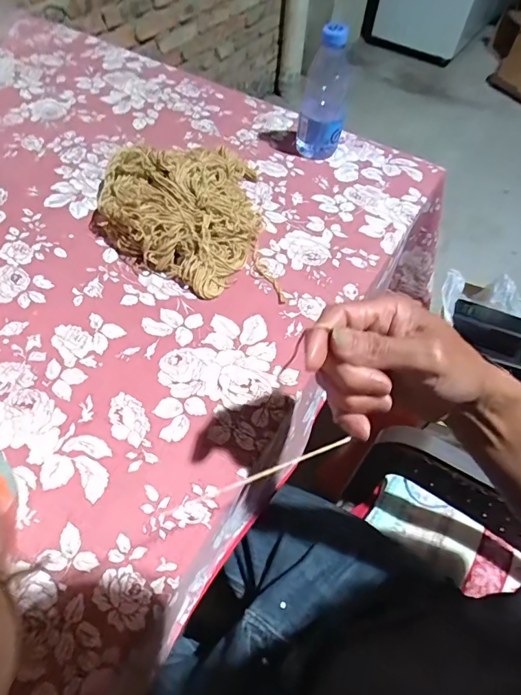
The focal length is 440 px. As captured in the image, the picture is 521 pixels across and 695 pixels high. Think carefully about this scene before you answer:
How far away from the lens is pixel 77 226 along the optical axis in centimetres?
55.0

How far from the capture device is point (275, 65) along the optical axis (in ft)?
8.141

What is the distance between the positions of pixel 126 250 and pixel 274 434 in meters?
0.283

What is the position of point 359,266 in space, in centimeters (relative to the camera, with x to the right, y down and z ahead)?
(12.0, -9.9, 53.9)

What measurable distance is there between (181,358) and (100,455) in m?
0.120

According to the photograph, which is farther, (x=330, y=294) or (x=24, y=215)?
(x=24, y=215)

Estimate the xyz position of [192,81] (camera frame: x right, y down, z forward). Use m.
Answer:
(-0.122, -0.476, 0.790)

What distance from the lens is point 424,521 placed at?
63.9 centimetres

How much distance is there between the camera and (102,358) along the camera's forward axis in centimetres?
44.3

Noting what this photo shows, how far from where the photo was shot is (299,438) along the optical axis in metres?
0.576

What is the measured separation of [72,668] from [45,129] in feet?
2.269

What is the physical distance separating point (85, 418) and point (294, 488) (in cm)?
35.5

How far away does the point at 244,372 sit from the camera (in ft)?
1.445

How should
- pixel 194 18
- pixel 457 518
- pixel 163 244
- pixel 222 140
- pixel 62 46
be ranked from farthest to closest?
pixel 194 18 > pixel 62 46 > pixel 222 140 > pixel 457 518 > pixel 163 244

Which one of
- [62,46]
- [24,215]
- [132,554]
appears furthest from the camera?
[62,46]

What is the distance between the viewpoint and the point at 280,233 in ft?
1.859

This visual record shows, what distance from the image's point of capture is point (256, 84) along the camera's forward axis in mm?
2405

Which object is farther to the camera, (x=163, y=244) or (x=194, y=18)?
(x=194, y=18)

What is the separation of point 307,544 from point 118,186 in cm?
50.6

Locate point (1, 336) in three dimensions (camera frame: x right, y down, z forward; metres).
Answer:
(-0.264, -0.011, 0.449)

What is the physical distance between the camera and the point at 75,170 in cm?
61.7

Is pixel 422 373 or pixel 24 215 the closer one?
pixel 422 373

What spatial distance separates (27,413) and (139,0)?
1.664 meters
